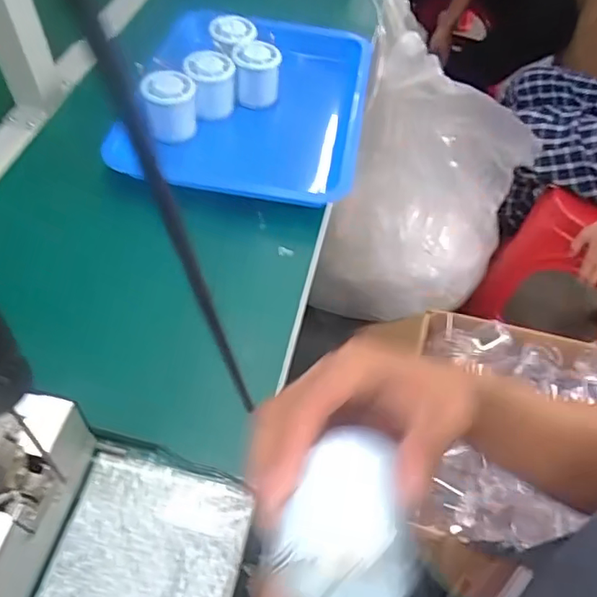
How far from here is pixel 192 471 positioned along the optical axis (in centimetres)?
40.4

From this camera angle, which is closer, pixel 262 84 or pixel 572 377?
pixel 262 84

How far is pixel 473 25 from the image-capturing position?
185.9 cm

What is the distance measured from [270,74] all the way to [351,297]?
57.9 centimetres

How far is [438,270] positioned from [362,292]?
0.166 metres

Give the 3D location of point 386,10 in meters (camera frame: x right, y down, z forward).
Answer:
(0.138, -0.449, 0.834)

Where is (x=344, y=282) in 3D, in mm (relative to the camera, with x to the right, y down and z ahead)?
(91, -32, 1068)

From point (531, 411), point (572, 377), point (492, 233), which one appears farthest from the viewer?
point (492, 233)

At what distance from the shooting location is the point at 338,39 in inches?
27.63

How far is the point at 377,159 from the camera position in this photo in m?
0.969

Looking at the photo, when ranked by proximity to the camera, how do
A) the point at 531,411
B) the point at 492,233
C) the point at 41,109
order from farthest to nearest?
the point at 492,233 → the point at 41,109 → the point at 531,411

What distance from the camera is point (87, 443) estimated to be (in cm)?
40.5

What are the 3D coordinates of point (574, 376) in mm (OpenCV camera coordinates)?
(466, 132, 904)

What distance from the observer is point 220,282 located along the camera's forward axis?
62.1 cm

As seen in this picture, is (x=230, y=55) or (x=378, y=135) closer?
(x=230, y=55)

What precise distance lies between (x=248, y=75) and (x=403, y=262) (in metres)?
0.492

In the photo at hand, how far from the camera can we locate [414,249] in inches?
38.69

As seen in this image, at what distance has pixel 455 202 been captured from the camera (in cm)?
98.5

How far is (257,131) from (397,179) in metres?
0.382

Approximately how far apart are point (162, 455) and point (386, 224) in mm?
730

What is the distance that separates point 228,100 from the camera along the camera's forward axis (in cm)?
62.5

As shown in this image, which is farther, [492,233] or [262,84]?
[492,233]

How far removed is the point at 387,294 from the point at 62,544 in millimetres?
810
